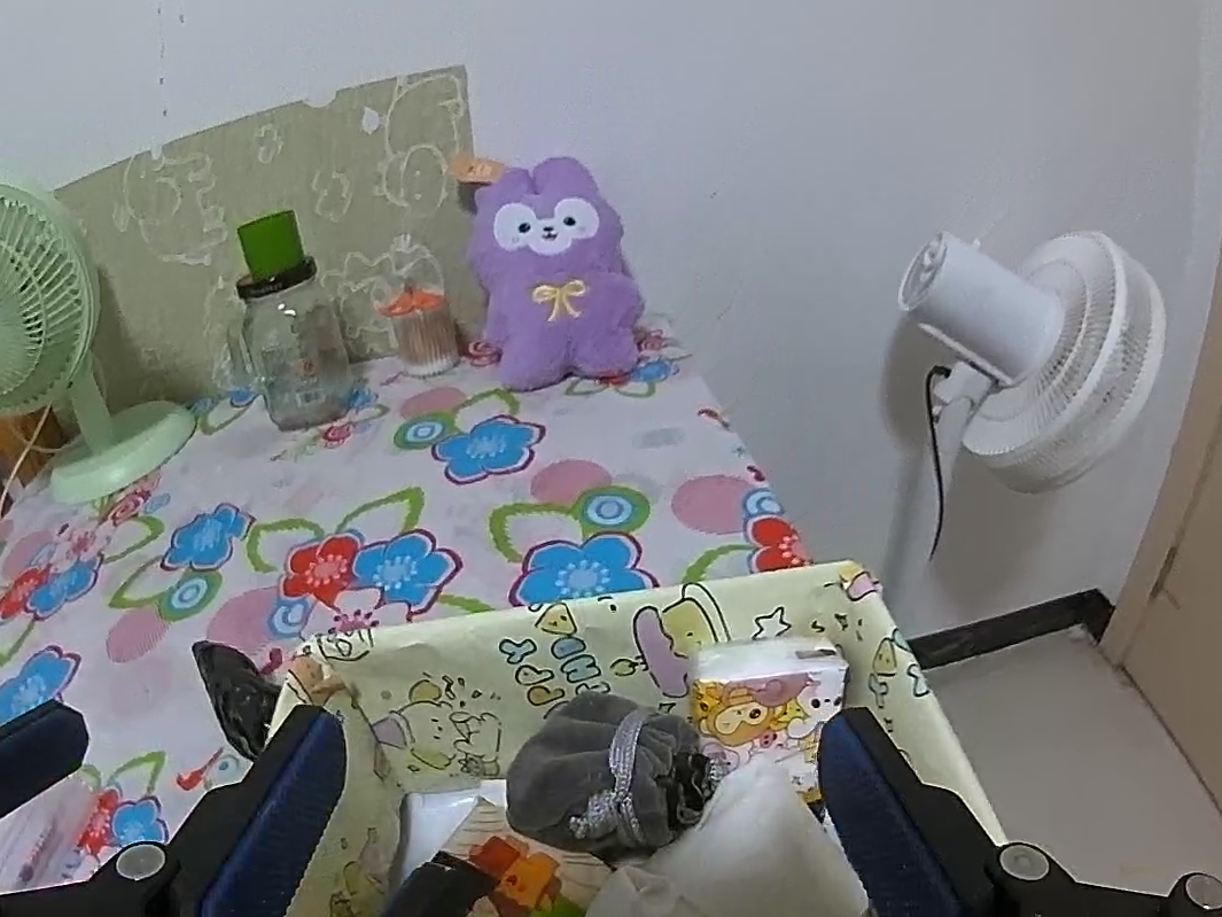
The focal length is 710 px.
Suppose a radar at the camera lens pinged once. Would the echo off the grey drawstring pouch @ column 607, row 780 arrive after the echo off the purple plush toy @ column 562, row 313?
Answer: No.
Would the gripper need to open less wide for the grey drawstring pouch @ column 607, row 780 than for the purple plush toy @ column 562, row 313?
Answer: Yes.
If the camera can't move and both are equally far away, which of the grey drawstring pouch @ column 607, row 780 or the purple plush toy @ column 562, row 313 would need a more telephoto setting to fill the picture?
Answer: The grey drawstring pouch.
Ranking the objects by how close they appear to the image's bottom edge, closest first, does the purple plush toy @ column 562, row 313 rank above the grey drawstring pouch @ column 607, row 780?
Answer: No.
